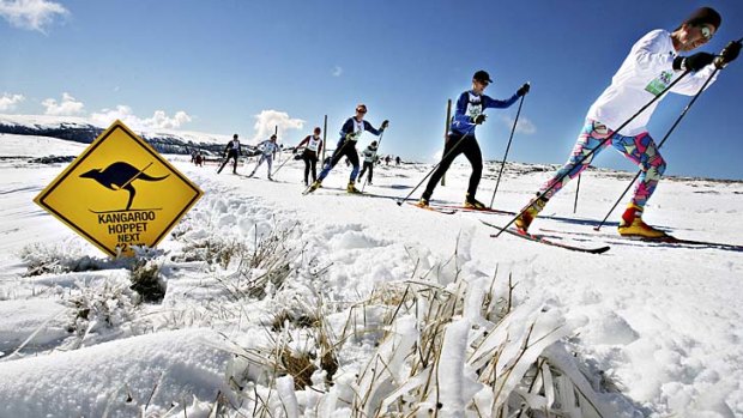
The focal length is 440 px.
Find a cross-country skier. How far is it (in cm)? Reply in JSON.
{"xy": [628, 101], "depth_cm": 281.1}
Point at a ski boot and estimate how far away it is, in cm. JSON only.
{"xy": [636, 224], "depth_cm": 310.2}
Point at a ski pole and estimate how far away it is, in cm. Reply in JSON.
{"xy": [599, 146], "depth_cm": 284.1}
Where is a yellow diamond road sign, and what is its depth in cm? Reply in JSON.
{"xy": [120, 193], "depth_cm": 230.9}
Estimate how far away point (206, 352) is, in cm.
117.2
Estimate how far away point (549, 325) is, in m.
1.037
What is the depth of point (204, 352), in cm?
117.0
